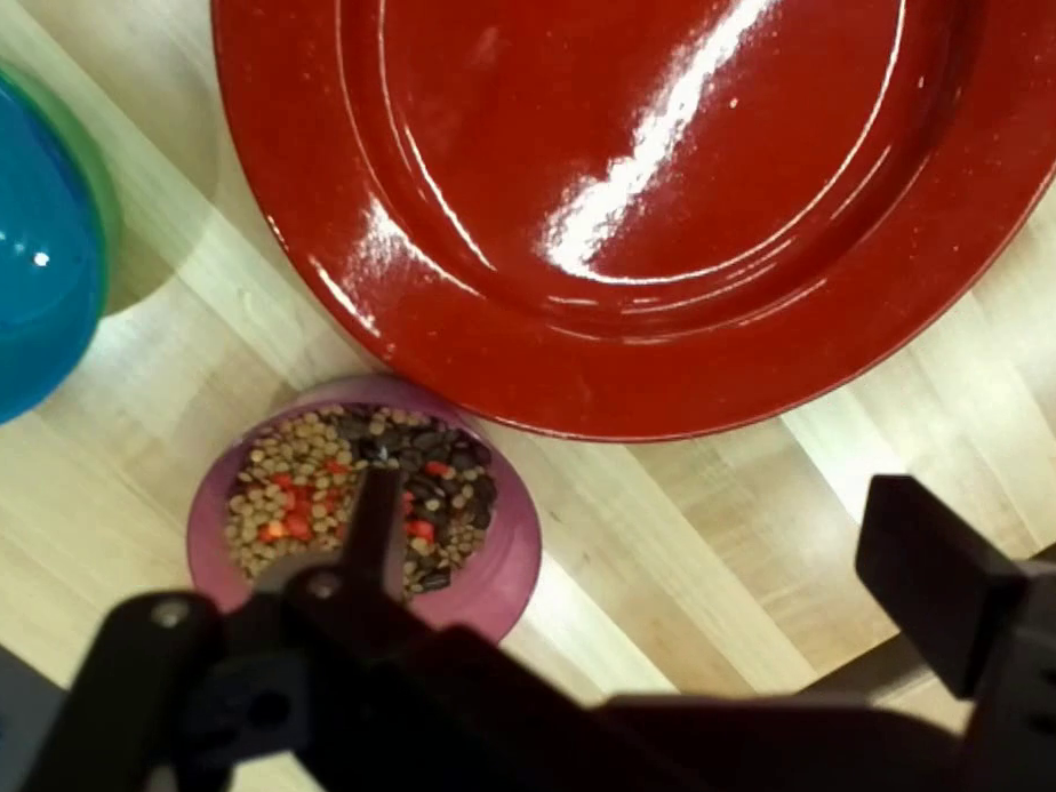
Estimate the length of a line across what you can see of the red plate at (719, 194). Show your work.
Actual size ≈ 23.0 cm
Edge pixels: (268, 221), (1024, 221)
Apparent size = 1024 − 268 = 756 px
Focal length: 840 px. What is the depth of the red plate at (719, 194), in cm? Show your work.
Distance from the camera = focal length × actual size ÷ apparent size = 840 × 23.0 ÷ 756 = 25.6 cm
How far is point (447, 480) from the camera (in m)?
0.305
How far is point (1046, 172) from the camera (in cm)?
25.0
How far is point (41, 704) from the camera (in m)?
0.356
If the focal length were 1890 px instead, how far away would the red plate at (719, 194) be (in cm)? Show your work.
Distance from the camera = focal length × actual size ÷ apparent size = 1890 × 23.0 ÷ 756 = 57.5 cm
